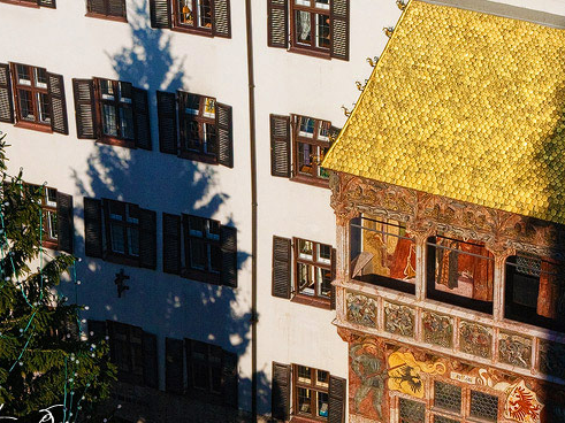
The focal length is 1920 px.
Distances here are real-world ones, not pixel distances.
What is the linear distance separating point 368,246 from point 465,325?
4082 mm

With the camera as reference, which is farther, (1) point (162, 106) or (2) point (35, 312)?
(1) point (162, 106)

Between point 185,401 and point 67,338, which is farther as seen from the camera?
point 185,401

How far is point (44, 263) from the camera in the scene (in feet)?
174

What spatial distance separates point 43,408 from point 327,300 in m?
10.6

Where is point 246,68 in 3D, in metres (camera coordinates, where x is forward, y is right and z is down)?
(47.83, -0.89, -3.57)

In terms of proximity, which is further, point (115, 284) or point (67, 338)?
point (115, 284)

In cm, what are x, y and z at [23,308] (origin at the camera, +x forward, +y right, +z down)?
(4018, -543, 204)

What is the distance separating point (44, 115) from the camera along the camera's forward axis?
51613 mm

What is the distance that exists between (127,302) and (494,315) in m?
12.9

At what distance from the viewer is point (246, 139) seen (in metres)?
48.6

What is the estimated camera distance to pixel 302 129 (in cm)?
4779

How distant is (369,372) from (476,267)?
147 inches

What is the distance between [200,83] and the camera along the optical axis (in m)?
48.7

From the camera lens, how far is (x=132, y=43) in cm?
4918

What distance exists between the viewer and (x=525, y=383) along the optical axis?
144ft

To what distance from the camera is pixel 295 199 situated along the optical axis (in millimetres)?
48471

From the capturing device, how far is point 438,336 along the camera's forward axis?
1748 inches

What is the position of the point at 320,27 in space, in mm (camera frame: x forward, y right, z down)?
(46491, 920, -4477)

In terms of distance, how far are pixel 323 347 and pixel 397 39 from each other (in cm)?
1010

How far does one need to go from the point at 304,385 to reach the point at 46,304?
459 inches
